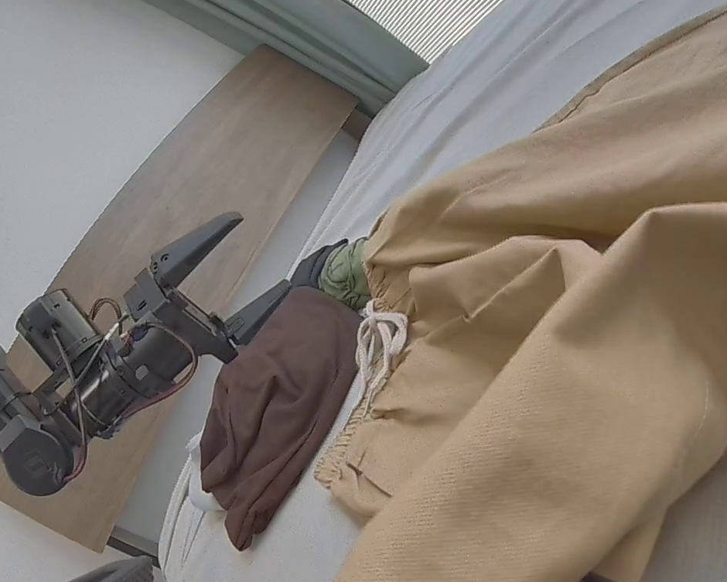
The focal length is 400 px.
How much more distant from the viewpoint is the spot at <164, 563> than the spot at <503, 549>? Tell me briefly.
Roughly 21.1 inches.
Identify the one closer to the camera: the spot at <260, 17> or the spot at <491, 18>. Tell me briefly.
The spot at <491, 18>, it seems.
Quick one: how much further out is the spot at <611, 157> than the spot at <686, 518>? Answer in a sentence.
My estimate is 3.7 inches.
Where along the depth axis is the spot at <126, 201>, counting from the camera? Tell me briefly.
Roughly 36.0 inches from the viewpoint.
